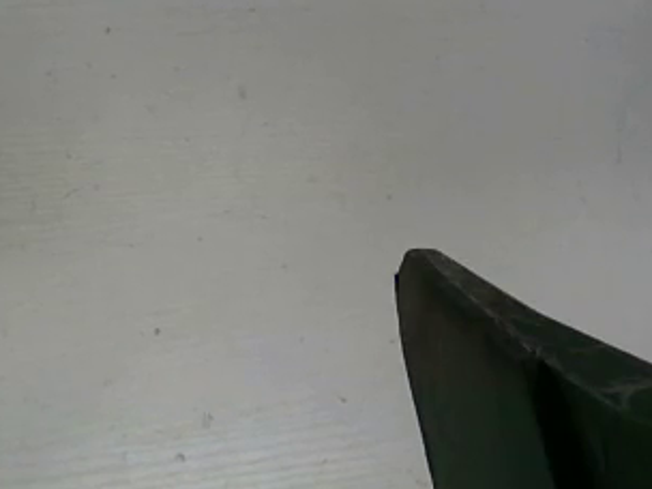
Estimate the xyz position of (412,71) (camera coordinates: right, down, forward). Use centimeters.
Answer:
(4.3, -8.8, 43.2)

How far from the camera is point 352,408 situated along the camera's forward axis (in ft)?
1.33

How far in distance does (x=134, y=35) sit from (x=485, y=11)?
7.54 inches

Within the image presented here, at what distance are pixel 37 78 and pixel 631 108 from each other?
323 mm

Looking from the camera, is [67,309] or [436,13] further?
[436,13]

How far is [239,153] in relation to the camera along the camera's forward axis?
1.280 feet

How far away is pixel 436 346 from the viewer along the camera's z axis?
5.26 inches

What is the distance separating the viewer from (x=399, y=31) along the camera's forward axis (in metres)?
0.43

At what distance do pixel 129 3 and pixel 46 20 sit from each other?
0.04 metres

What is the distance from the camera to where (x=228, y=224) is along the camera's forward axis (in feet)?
1.27

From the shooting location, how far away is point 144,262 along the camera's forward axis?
0.37 meters

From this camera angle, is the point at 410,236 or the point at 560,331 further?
the point at 410,236

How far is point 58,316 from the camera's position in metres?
0.35

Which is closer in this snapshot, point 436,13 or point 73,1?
point 73,1

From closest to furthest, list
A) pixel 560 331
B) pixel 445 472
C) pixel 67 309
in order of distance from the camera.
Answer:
pixel 560 331 < pixel 445 472 < pixel 67 309

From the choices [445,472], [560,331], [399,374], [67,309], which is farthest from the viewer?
[399,374]

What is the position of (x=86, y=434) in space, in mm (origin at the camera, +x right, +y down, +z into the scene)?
(-101, 81, 354)

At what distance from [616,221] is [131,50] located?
0.27 metres

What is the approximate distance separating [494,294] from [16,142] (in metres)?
0.28

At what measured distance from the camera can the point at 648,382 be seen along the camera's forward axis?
93 mm

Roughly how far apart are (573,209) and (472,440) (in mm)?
369

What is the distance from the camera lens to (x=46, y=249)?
35.0cm

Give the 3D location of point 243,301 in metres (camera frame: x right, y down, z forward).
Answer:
(-0.038, 0.025, 0.387)
